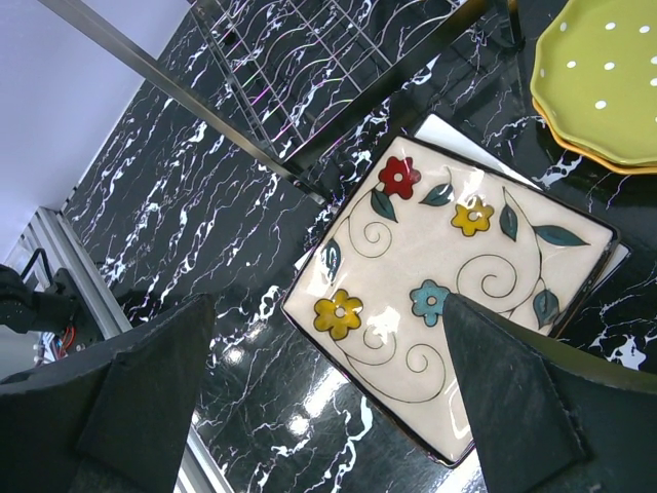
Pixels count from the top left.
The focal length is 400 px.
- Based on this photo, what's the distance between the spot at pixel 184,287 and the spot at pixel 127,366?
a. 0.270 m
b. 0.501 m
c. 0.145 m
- b
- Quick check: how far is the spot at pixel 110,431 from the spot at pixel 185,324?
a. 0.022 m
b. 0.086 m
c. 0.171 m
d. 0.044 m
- d
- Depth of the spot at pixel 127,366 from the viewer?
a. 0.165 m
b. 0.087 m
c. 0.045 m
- b
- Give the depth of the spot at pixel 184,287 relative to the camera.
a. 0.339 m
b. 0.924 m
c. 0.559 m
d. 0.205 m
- c
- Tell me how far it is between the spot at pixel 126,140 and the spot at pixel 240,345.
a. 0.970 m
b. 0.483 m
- b
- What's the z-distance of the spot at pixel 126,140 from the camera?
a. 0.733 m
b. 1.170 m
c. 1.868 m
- a
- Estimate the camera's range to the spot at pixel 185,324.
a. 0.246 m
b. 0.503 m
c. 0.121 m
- c
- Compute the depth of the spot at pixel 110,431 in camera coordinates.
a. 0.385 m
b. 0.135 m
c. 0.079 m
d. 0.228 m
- c
